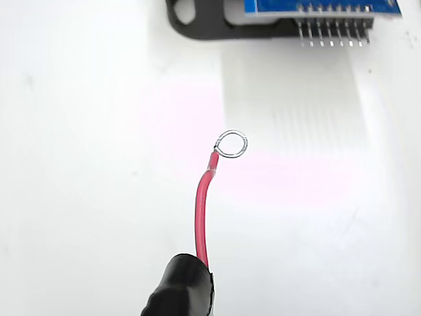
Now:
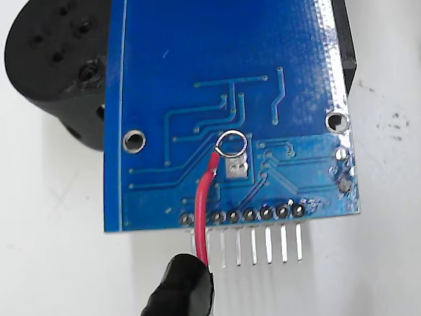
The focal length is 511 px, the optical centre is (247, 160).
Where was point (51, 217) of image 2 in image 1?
[154, 80]
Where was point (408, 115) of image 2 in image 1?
[415, 34]
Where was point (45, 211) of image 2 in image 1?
[148, 76]
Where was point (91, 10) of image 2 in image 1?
out of view
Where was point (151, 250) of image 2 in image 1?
[239, 99]
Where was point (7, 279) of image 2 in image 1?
[103, 126]
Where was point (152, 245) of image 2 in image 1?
[239, 96]
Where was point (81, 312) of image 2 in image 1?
[173, 144]
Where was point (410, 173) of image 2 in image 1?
[420, 64]
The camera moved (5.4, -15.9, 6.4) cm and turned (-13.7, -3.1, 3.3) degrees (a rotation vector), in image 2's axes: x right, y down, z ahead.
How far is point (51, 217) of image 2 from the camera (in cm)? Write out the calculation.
Same point in image 1: (154, 80)
Lens distortion: too large to triangulate
Estimated depth ≈ 25.2 cm
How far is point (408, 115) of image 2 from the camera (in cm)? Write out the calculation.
Same point in image 1: (415, 34)
Lens distortion: too large to triangulate
Estimated depth ≈ 24.7 cm
